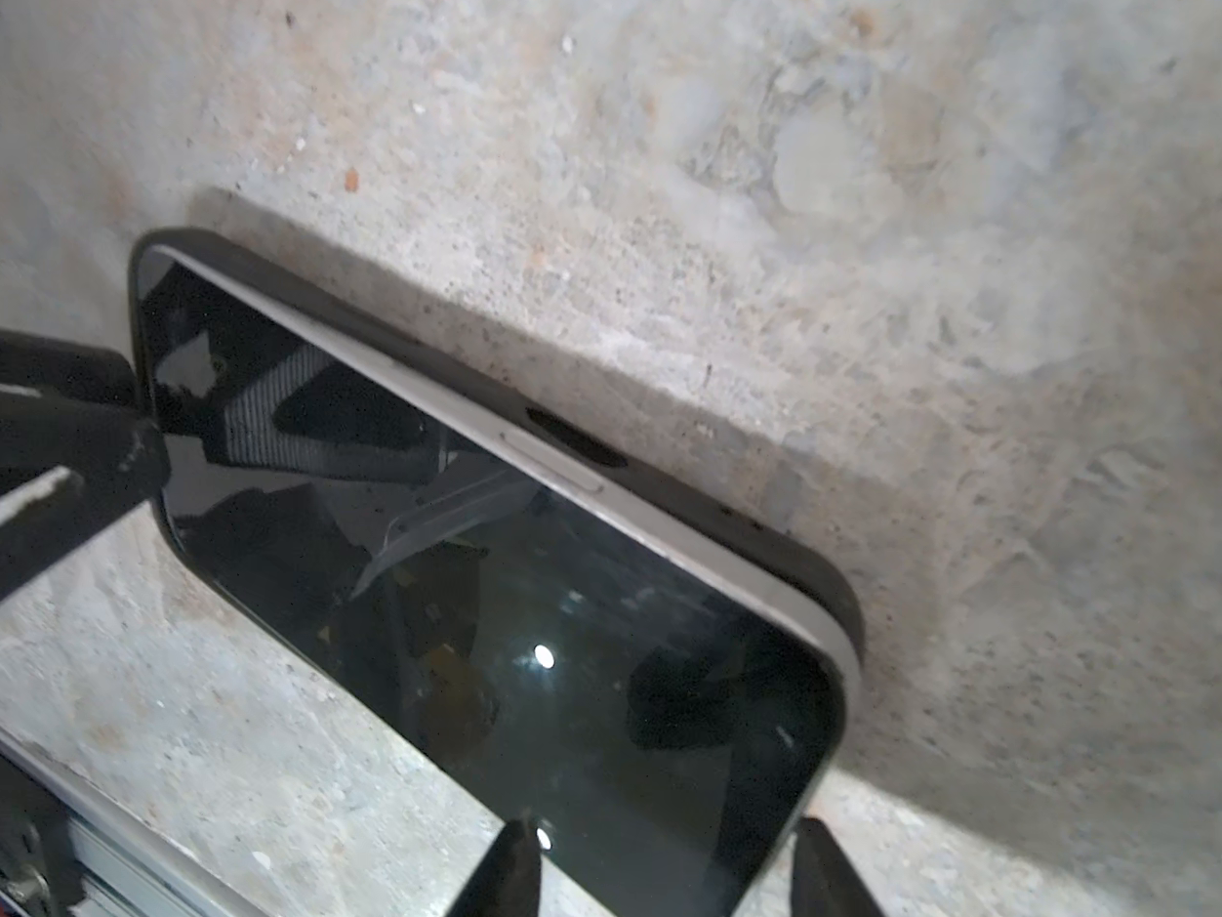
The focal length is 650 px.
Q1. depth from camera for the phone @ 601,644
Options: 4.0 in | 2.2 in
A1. 4.0 in

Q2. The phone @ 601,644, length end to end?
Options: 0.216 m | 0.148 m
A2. 0.148 m

